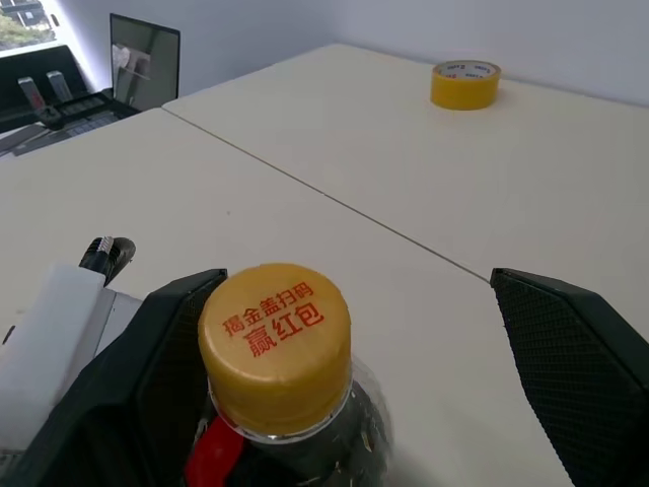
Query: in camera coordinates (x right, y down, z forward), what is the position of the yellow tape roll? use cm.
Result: (17.9, -19.2, 48.4)
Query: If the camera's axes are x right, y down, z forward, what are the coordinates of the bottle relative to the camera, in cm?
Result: (-0.2, 3.1, 7.4)
